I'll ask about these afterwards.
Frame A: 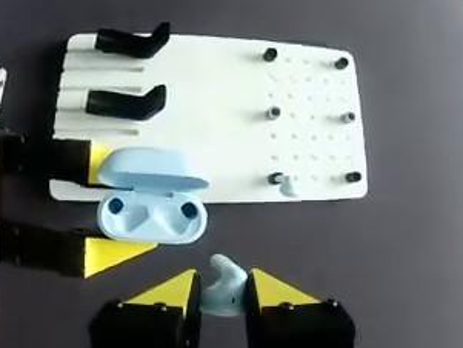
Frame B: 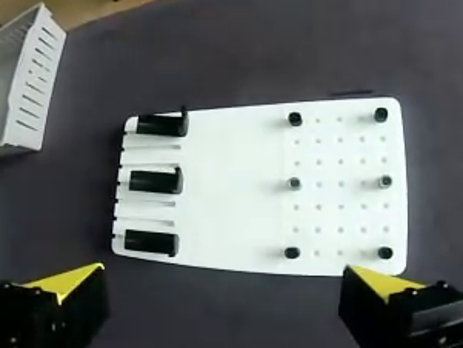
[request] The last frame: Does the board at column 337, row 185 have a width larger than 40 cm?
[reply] no
